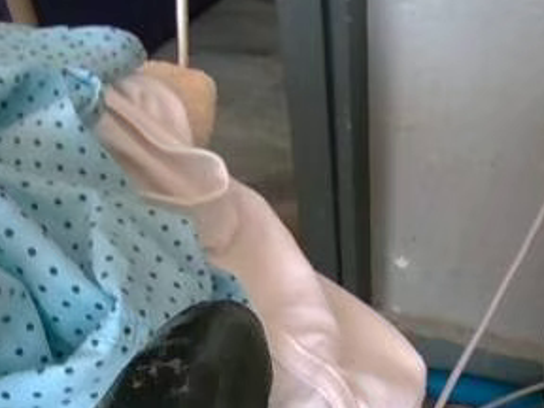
Do you think the spot at (165, 150) or the spot at (405, 148) is closer to the camera? Format: JSON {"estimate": "spot at (165, 150)"}
Do you think the spot at (314, 342) or the spot at (27, 352) is closer to the camera? Format: JSON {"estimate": "spot at (27, 352)"}
Do you think the spot at (458, 261) or the spot at (433, 59) is closer to the camera? Format: JSON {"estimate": "spot at (433, 59)"}
please estimate depth for the spot at (348, 146)
(in millimetres) No need to be exact. Format: JSON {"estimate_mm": 818}
Determine the distance from the spot at (458, 261) to the spot at (405, 148). (in millimetres) No need to be exact. Format: JSON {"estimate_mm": 156}
